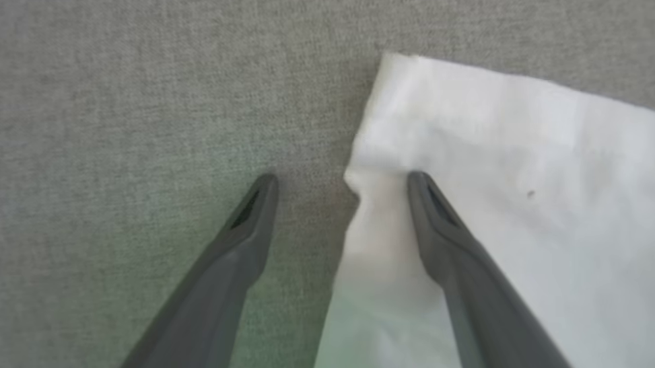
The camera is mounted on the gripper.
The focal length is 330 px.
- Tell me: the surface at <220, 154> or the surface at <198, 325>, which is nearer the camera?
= surface at <198, 325>
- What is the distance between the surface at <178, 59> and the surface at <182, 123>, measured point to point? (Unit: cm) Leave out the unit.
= 1.8
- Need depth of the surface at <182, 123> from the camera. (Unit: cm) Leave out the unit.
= 9.2
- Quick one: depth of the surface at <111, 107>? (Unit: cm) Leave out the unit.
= 9.0
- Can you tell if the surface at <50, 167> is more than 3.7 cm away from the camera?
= Yes
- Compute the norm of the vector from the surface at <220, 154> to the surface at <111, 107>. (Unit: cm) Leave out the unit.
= 3.3
